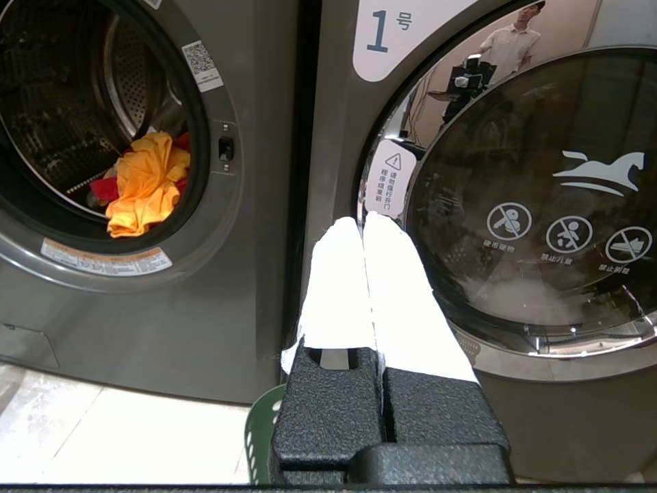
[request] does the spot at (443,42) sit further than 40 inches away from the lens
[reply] no
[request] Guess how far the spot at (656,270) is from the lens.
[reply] Approximately 25.0 inches.
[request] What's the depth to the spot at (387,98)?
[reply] Depth: 20.9 inches.
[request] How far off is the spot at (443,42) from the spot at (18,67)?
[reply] It comes to 30.1 inches.
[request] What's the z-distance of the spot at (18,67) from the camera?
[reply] I'd estimate 31.6 inches.
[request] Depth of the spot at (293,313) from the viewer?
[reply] 33.6 inches or so.
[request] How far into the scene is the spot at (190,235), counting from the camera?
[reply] The depth is 30.2 inches.
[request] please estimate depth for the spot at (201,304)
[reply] Approximately 32.4 inches.
